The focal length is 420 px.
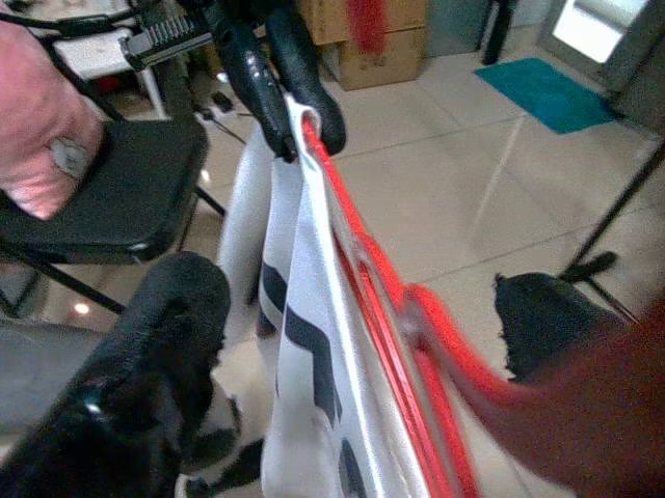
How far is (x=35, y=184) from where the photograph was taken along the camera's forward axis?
764 millimetres

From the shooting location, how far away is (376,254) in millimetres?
124

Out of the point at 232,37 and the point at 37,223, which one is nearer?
the point at 232,37

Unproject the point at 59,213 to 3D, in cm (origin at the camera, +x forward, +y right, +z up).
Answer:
(78.6, -51.7, 5.7)

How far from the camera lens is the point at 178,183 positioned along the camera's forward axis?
32.66 inches

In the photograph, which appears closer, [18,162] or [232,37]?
[232,37]

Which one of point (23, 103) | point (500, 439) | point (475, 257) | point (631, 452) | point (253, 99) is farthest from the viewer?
point (475, 257)

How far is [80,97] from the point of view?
0.855m

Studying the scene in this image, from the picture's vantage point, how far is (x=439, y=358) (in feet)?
0.233

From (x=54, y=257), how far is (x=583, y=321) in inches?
35.26

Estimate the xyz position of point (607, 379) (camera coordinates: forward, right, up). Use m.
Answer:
(0.039, 0.026, -0.013)

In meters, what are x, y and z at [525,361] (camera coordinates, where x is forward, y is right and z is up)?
(0.074, 0.034, -0.021)

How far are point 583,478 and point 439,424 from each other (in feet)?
0.099

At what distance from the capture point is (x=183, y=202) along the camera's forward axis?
0.815m

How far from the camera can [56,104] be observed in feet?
2.522

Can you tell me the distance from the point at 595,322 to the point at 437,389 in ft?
0.090

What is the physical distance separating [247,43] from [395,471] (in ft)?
0.554

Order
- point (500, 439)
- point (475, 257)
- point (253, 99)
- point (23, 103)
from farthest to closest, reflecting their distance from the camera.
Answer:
point (475, 257), point (23, 103), point (253, 99), point (500, 439)

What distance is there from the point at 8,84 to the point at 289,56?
741 millimetres

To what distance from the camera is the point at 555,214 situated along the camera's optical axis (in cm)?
122.1

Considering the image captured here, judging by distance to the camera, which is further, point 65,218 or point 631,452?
point 65,218

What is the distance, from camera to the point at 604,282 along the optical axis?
1.070m

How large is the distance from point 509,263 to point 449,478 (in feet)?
3.689
